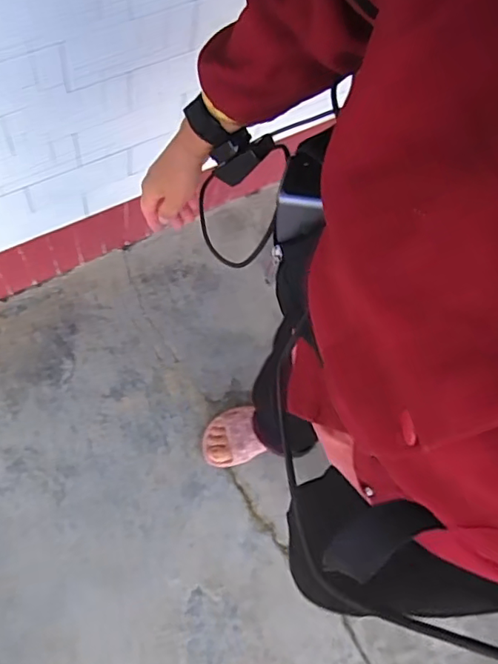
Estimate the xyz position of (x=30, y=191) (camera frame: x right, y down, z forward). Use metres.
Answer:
(-0.383, -0.245, 0.874)

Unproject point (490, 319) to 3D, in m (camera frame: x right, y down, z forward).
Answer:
(0.085, -0.008, 0.219)

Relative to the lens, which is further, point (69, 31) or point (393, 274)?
point (69, 31)

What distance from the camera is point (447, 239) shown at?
223 millimetres

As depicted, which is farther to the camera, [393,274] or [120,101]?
[120,101]

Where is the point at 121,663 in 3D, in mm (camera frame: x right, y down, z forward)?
(-256, 598, 1157)

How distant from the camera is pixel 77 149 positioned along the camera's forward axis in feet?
2.750

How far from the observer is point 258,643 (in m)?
1.237

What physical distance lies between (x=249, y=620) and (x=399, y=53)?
1217mm

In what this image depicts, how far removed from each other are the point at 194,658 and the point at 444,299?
1.162 metres

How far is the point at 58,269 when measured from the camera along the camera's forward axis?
1.242 meters

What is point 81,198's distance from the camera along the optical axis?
38.73 inches

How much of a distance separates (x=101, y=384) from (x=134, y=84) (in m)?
0.710

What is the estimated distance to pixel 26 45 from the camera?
0.575 m

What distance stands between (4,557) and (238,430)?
532 mm

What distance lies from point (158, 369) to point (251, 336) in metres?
0.233

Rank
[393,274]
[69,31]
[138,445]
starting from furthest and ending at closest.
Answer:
[138,445], [69,31], [393,274]

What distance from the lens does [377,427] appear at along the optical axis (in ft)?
1.065

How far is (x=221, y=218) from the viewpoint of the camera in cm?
141.2

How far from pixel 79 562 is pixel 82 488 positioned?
131 millimetres

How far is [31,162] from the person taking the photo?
799 millimetres

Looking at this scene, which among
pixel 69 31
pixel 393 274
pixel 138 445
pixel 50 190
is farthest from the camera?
pixel 138 445
